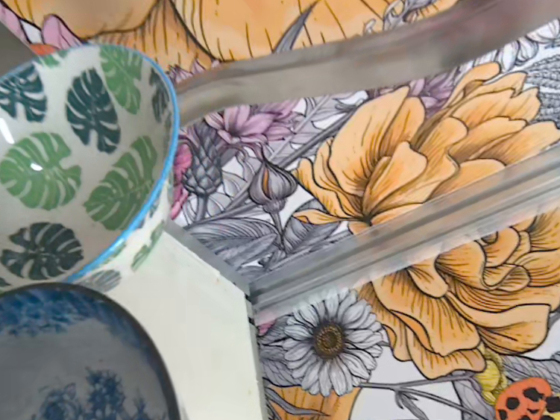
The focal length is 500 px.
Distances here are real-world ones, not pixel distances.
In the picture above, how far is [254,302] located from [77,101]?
16.35 inches

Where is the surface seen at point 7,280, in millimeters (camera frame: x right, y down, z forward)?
(-123, 29, 210)

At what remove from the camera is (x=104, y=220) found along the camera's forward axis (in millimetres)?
234

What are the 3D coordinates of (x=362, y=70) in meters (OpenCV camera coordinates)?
(0.032, -0.051, 0.228)

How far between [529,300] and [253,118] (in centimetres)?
31.9

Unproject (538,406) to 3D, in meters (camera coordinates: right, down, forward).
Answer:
(0.236, 0.172, 0.468)

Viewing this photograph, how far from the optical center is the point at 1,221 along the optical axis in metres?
0.231

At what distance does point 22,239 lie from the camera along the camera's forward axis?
23.3 cm

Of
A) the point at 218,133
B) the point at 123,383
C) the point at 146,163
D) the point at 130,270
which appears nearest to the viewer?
the point at 123,383

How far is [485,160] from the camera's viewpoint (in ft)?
1.784

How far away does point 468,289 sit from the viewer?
0.547 meters

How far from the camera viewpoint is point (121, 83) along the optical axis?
0.231 metres

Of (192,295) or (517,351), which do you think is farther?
(517,351)

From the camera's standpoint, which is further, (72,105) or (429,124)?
(429,124)

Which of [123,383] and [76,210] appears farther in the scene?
[76,210]

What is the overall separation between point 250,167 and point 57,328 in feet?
1.086

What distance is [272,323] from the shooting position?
0.631 metres

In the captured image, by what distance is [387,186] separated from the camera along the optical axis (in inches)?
21.37

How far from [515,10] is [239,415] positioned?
353mm

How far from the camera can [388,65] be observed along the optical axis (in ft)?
0.732

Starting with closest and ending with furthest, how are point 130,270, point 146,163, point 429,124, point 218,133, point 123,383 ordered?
point 123,383 < point 130,270 < point 146,163 < point 218,133 < point 429,124

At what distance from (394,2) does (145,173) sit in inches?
9.21

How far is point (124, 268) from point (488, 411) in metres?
0.425
